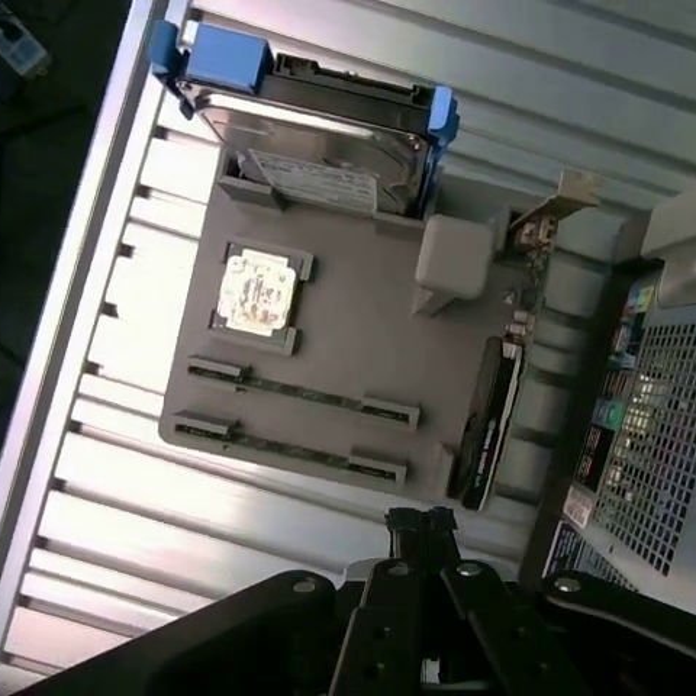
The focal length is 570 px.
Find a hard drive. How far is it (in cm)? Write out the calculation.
Location: (345, 141)
Edge pixels: (175, 92), (437, 162)
Apparent span = sqrt((437 - 175)^2 + (162 - 92)^2) = 271 px
Real span ≈ 11.0 cm
Distance from the camera = focal length * real span / apparent span = 570 * 11.0 / 271 = 23.1 cm
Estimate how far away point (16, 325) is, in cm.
112.6
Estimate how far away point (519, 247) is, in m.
0.33
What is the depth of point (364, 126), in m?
0.22
